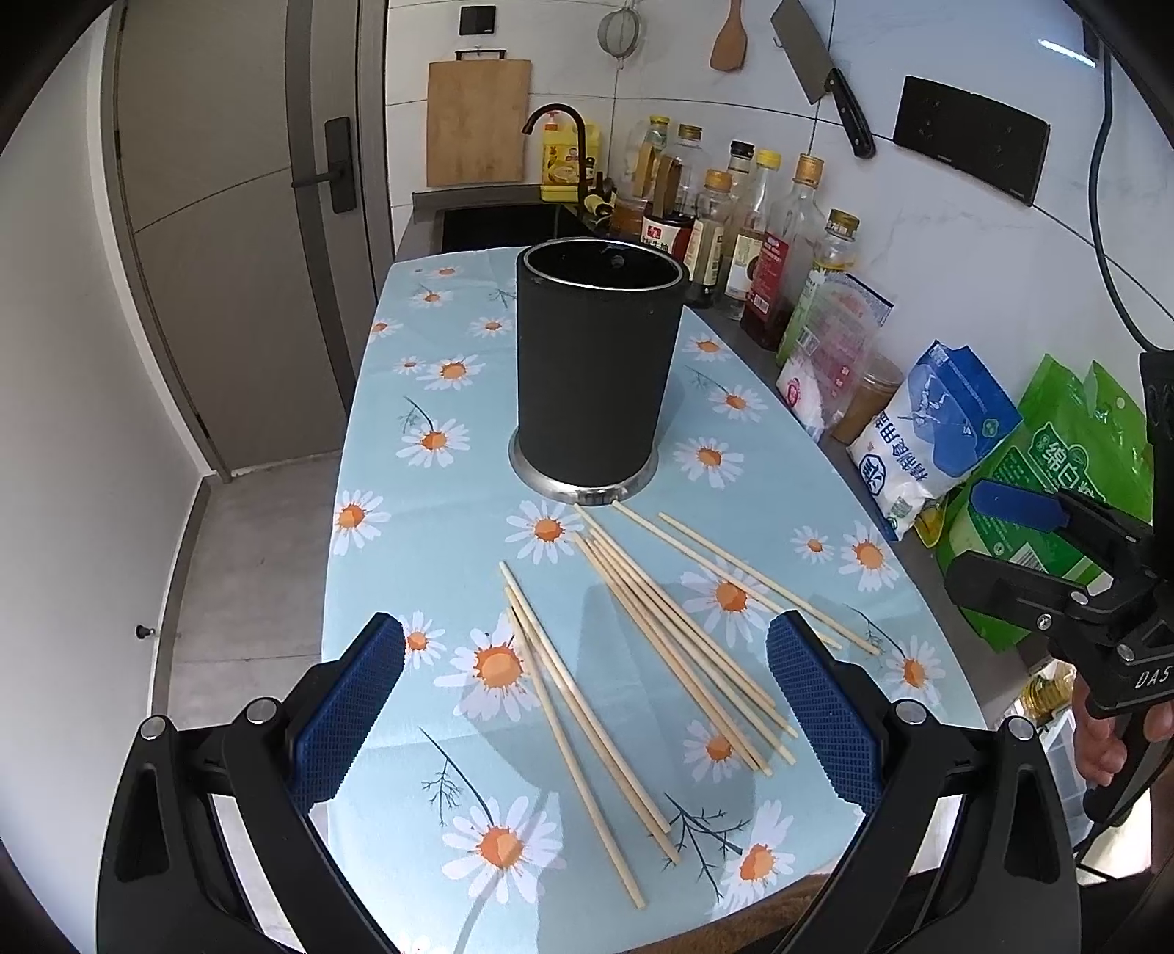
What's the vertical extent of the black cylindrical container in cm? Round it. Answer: Approximately 16 centimeters
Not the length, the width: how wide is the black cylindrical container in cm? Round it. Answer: Approximately 10 centimeters
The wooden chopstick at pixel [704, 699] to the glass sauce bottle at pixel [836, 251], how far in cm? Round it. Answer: Approximately 45 centimeters
